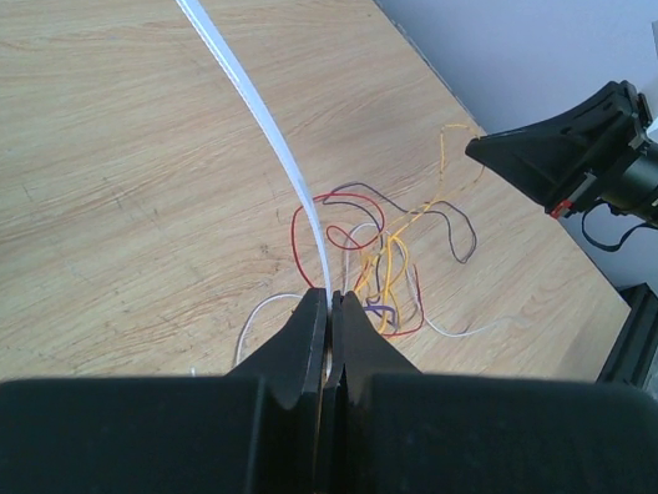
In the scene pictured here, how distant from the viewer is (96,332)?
356mm

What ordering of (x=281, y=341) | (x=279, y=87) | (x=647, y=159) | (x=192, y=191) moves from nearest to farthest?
(x=281, y=341) → (x=647, y=159) → (x=192, y=191) → (x=279, y=87)

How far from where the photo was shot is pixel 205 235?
0.44m

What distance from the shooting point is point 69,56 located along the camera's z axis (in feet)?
1.49

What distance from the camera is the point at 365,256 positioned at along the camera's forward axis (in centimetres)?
51.6

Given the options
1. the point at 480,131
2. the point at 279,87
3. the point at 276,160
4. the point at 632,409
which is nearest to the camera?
the point at 632,409

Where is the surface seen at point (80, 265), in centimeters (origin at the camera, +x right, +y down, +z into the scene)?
(-19.1, 1.4, 37.2)

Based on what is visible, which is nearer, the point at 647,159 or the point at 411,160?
the point at 647,159

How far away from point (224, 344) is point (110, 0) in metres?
0.39

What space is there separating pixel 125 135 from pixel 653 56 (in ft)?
2.14

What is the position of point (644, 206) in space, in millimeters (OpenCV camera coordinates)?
(250, -32, 383)

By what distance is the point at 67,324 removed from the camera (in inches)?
13.71

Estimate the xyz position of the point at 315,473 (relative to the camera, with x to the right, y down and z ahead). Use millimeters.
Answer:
(-2, 31, 66)

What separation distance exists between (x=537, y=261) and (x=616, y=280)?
232mm

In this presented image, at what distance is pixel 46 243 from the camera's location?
1.204 feet

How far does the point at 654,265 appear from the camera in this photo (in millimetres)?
744

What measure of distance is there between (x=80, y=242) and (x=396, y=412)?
1.313 feet

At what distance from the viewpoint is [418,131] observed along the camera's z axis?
2.184ft

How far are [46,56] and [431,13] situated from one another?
1.936 ft

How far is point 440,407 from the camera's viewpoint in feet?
0.11

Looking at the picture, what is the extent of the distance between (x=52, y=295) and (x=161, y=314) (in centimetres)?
7.8

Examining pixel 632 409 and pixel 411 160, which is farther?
pixel 411 160

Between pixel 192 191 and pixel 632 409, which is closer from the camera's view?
pixel 632 409
